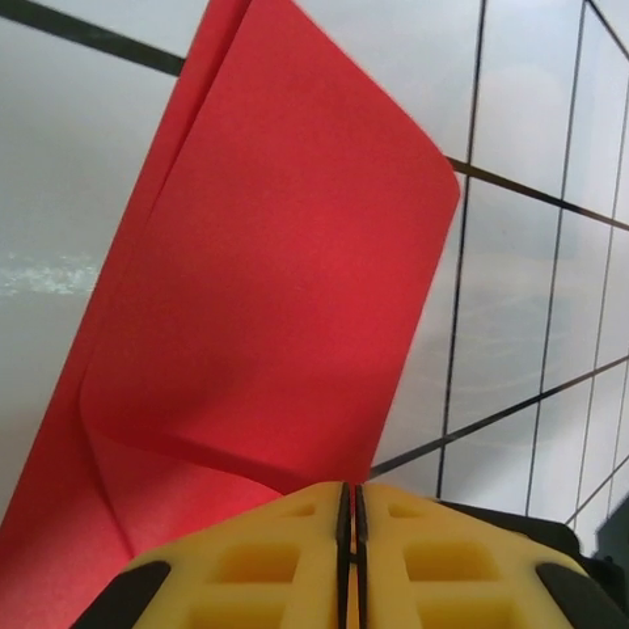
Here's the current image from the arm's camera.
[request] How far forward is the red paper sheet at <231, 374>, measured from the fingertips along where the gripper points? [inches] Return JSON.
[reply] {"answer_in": 1.1}
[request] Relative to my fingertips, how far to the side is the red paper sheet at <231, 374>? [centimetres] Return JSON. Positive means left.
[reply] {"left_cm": 2.7}
